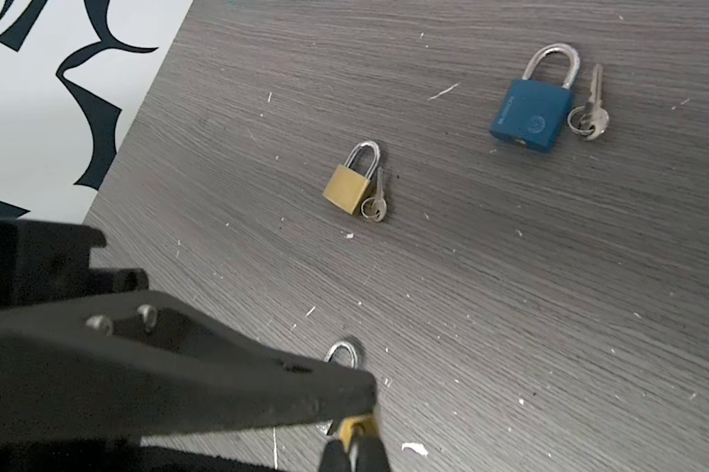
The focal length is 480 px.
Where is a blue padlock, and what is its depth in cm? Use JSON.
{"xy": [537, 105], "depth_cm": 27.7}
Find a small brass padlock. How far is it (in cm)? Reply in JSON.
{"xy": [348, 184], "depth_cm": 34.8}
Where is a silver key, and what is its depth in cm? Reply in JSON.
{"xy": [590, 117], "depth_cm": 26.7}
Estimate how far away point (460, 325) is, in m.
0.28
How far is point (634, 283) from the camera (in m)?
0.23
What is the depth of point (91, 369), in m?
0.09
